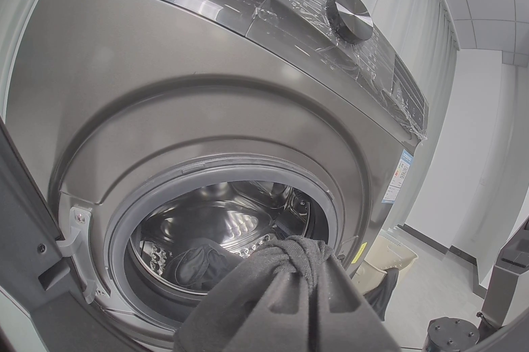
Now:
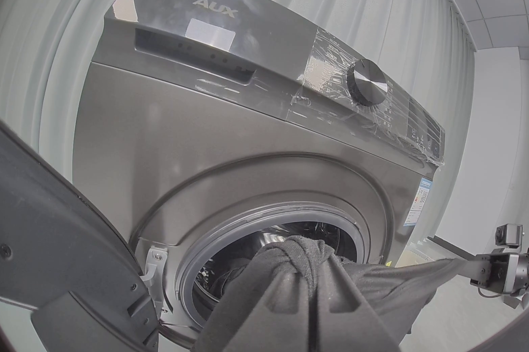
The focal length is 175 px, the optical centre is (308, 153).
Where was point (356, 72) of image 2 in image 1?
[338, 4]
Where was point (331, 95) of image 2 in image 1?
[305, 17]
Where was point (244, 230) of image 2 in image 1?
[179, 185]
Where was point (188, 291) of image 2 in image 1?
[119, 265]
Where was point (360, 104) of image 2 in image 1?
[341, 37]
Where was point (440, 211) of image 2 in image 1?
[411, 200]
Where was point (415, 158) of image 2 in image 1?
[399, 124]
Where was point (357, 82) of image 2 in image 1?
[339, 12]
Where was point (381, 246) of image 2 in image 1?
[357, 224]
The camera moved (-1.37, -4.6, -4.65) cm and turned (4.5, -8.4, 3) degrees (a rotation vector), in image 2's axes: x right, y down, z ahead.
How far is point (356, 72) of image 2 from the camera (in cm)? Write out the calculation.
Same point in image 1: (338, 4)
Lens distortion: too large to triangulate
Depth: about 18.7 cm
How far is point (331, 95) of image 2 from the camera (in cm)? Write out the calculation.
Same point in image 1: (305, 17)
Lens distortion: too large to triangulate
Depth: about 18.3 cm
